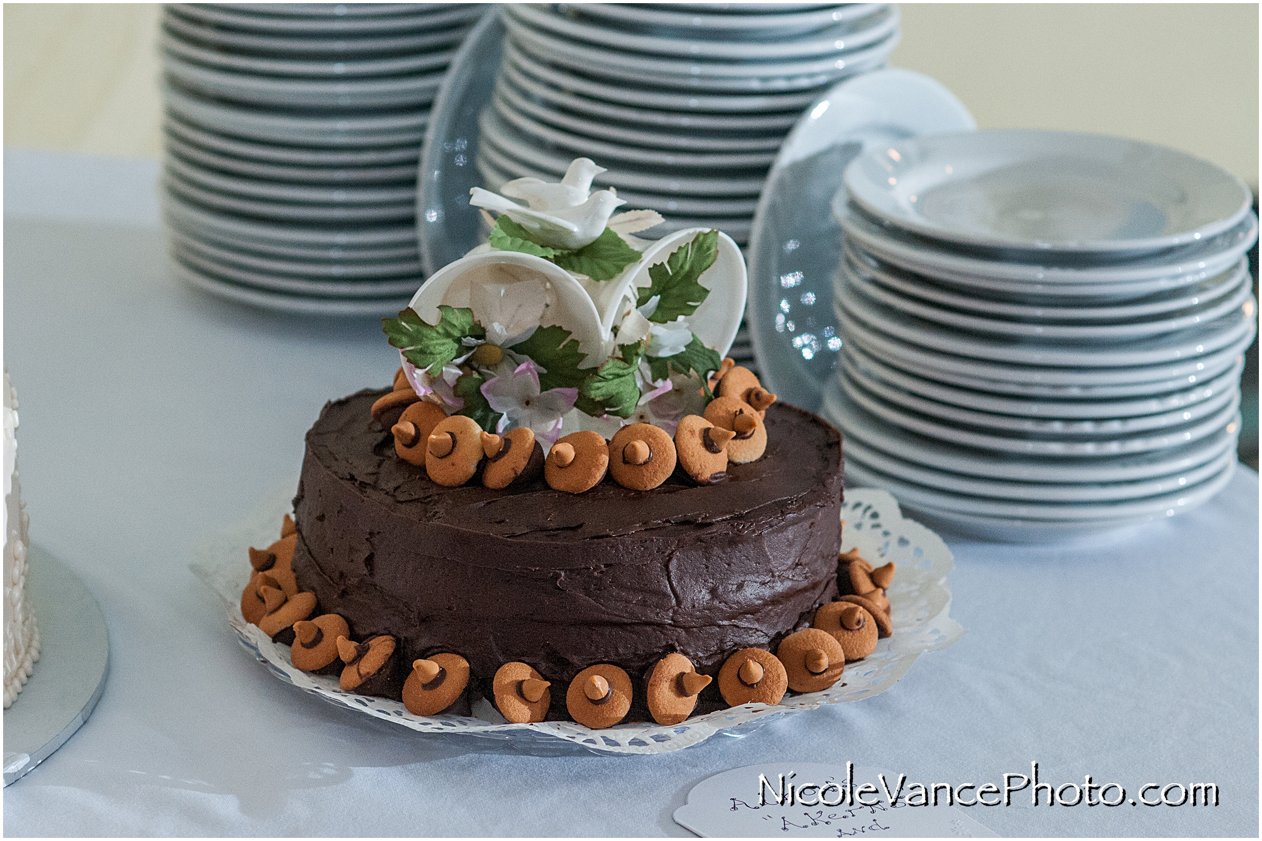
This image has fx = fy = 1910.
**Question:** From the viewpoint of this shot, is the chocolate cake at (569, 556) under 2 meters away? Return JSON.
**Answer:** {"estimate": true}

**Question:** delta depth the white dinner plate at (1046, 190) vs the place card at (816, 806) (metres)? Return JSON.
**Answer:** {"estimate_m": 0.277}

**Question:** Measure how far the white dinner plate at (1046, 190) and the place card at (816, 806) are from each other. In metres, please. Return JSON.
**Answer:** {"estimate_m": 0.405}

